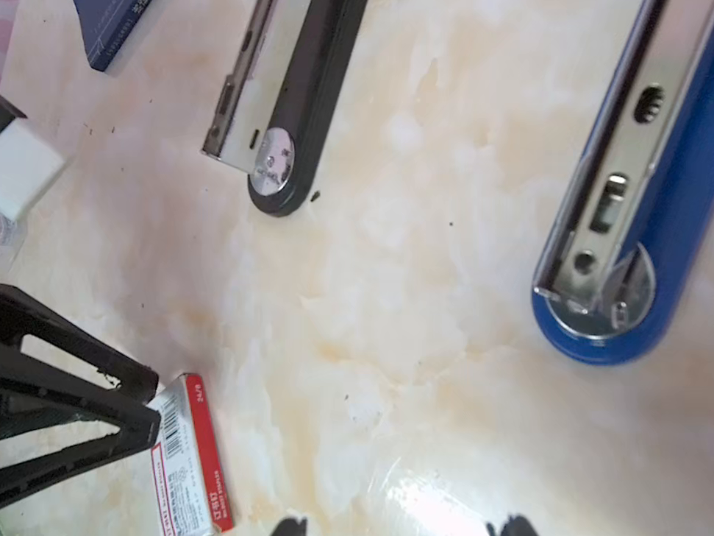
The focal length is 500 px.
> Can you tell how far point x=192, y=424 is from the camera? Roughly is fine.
Roughly 24 cm from the viewpoint.
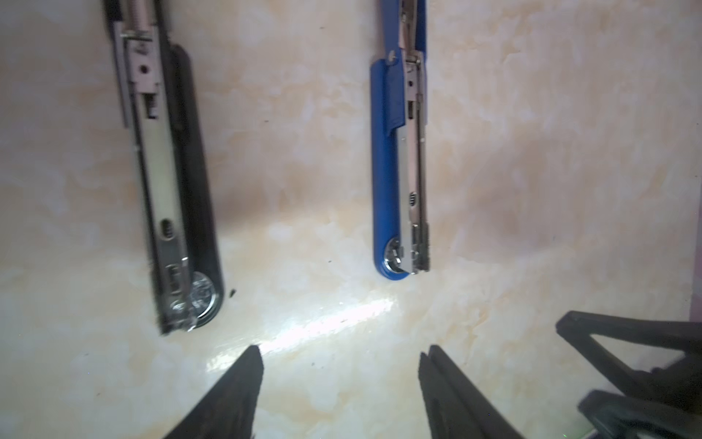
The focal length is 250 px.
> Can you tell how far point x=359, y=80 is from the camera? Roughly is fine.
Roughly 18 cm from the viewpoint.
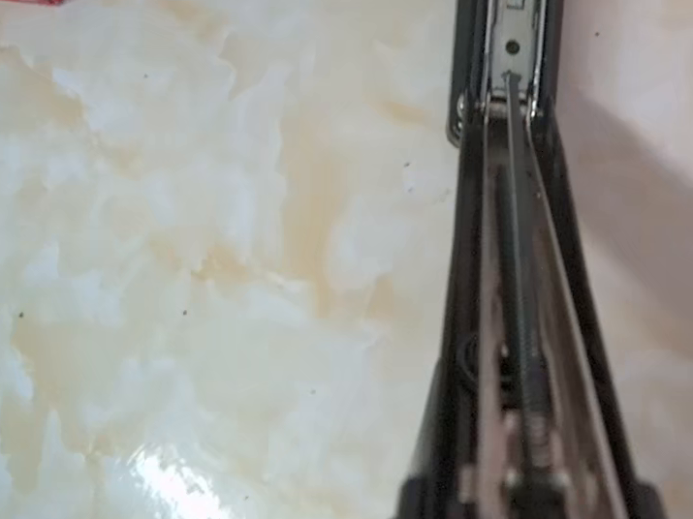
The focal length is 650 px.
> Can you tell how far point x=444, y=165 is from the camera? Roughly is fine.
Roughly 20 cm from the viewpoint.
